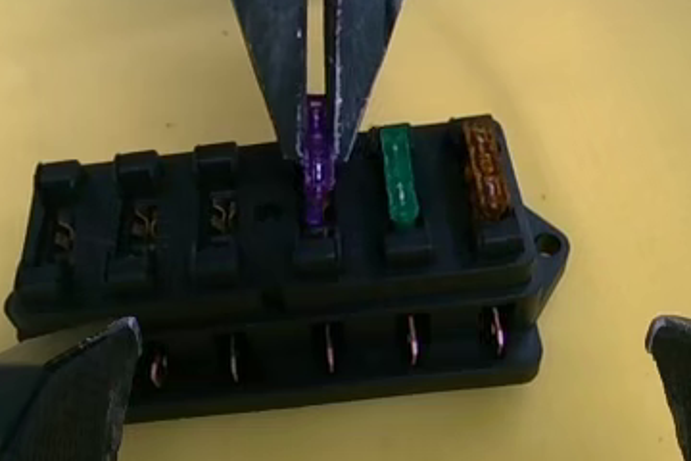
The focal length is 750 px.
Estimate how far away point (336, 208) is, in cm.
13.9
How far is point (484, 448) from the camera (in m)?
0.141
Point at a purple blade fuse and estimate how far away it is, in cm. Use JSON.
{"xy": [319, 139], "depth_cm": 13.3}
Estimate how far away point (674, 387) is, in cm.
9.6
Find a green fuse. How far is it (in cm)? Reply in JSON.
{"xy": [396, 137], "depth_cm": 14.2}
